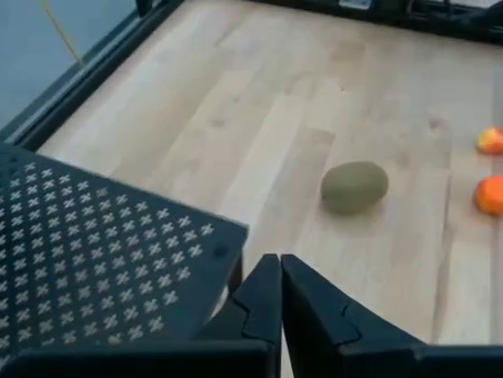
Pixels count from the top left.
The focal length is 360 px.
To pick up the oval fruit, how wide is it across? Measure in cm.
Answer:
Roughly 6.9 cm.
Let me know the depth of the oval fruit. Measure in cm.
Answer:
Roughly 36.4 cm.
